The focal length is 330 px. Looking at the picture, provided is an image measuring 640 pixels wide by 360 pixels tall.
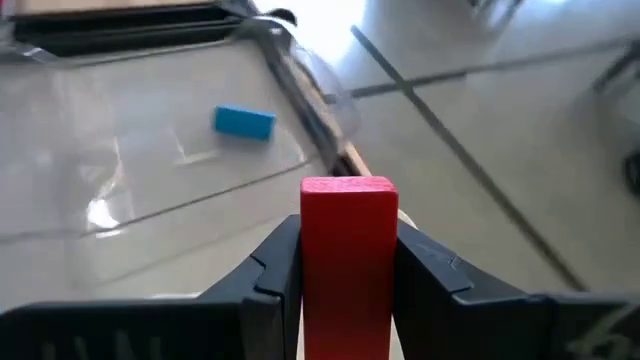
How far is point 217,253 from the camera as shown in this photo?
27.6 cm

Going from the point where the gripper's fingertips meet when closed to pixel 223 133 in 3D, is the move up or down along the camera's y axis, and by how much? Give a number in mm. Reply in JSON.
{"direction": "up", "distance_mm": 66}

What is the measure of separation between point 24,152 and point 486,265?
4.508 ft

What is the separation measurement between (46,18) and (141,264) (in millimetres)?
346

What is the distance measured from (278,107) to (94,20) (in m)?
0.263

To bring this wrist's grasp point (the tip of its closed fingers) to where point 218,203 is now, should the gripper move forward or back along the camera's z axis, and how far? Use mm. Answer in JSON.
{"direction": "forward", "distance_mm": 193}

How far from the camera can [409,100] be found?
1753mm

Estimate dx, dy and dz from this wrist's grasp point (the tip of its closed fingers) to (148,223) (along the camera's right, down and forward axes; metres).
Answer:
(-0.158, 0.021, 0.172)

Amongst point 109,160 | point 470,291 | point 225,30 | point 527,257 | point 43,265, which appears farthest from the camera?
point 527,257

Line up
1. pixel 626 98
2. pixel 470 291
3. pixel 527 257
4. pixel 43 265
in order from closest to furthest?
pixel 470 291 < pixel 43 265 < pixel 527 257 < pixel 626 98

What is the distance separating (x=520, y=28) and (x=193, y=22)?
2801 mm

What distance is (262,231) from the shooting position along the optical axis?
0.964 feet

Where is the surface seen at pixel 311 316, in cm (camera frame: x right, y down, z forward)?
(-0.2, 3.9, 9.2)

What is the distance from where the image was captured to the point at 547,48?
233.2 centimetres

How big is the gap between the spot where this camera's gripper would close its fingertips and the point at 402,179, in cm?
136.9

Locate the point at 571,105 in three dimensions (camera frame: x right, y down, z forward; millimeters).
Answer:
(1537, -437, 1954)

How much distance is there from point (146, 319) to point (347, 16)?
2403 millimetres

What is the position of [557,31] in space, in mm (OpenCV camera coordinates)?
(1866, -1139, 2511)

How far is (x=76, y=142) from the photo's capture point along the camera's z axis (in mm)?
315

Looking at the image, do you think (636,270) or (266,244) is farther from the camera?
(636,270)

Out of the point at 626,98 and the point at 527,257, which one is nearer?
the point at 527,257

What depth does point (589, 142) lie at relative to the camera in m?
1.770

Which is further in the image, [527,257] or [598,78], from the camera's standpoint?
[598,78]

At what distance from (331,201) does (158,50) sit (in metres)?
0.423

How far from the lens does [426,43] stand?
2128 millimetres

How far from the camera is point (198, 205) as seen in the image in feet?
0.977

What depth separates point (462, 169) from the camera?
5.001ft
